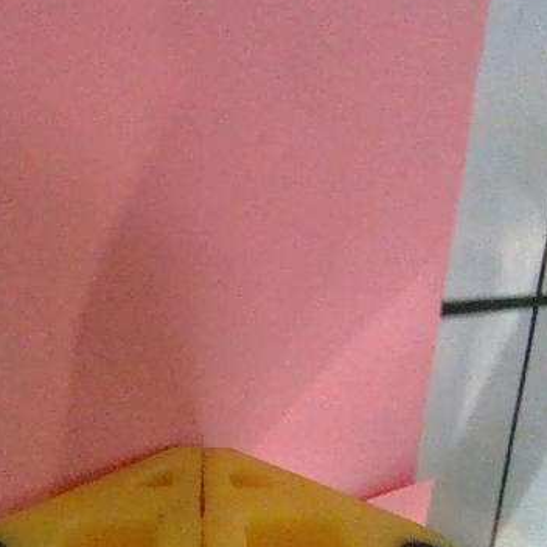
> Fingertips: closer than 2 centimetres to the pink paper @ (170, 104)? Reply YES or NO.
NO
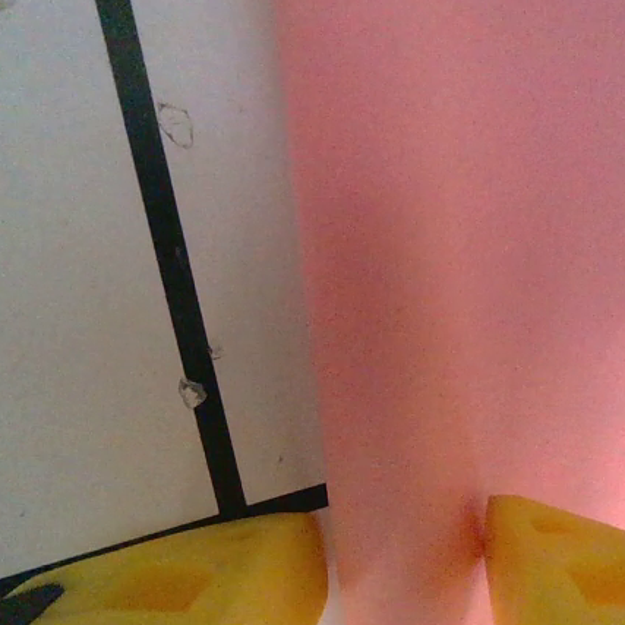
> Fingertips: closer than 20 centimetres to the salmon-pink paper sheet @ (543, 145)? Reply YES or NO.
YES
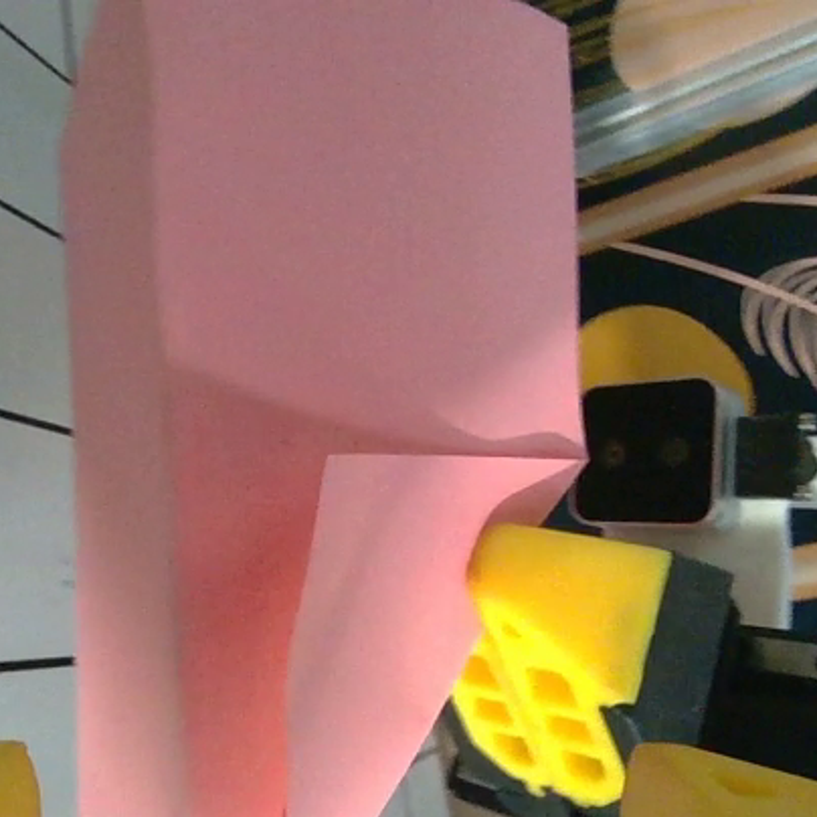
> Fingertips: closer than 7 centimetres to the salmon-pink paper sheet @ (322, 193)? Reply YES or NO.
NO
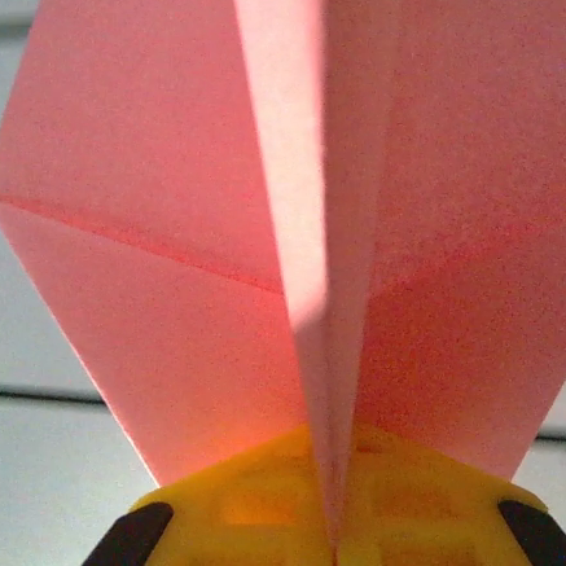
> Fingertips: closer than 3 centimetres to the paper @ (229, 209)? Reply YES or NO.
NO
